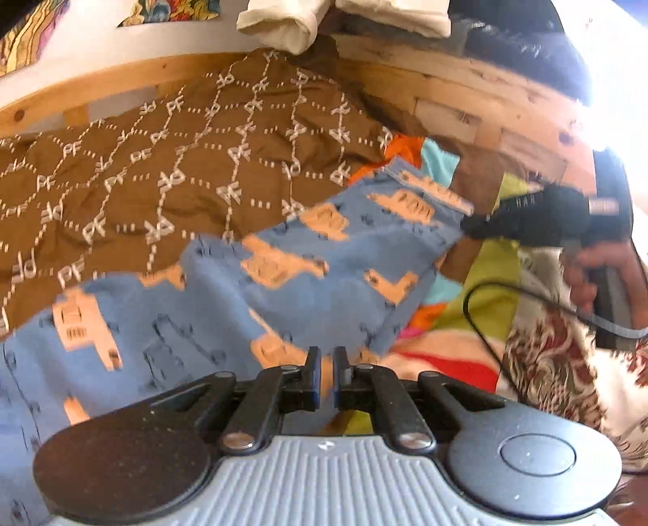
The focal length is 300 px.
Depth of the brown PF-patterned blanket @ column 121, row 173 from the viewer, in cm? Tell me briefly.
From the lens, the brown PF-patterned blanket @ column 121, row 173 is about 28.2 cm away.

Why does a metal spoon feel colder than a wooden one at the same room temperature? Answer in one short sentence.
Metal conducts heat away from your hand faster than wood does.

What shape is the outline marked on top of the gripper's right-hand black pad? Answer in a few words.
A circle

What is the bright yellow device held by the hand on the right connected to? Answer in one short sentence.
The device in that hand is black, not bright yellow, and a black cable can be seen near it.

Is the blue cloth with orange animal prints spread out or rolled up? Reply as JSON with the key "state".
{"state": "spread out"}

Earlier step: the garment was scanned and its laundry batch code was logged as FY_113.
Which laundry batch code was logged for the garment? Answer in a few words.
FY_113

